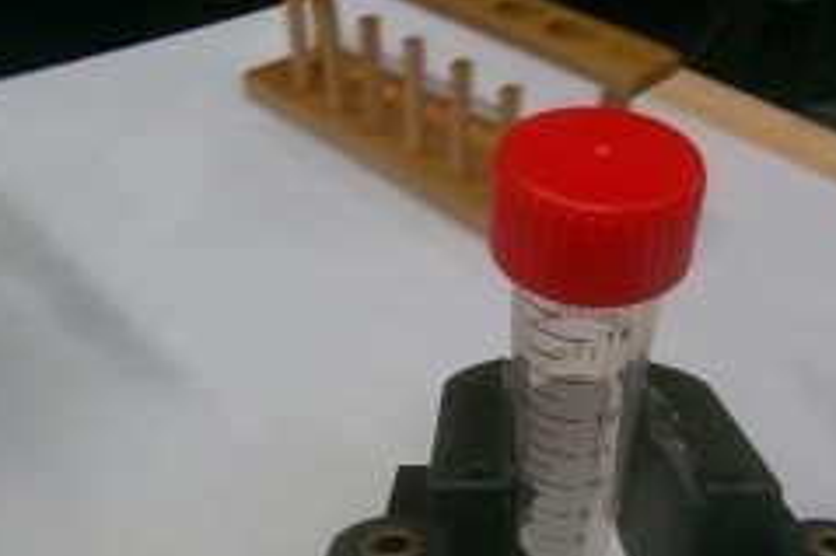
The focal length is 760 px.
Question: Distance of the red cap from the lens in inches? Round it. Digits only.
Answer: 2

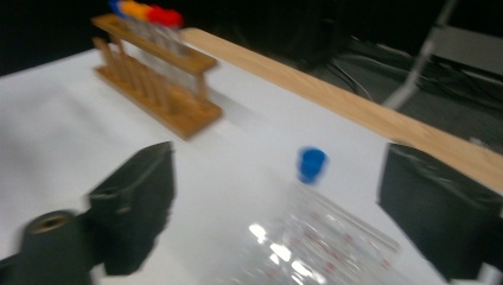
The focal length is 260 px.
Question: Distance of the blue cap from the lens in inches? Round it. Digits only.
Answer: 6

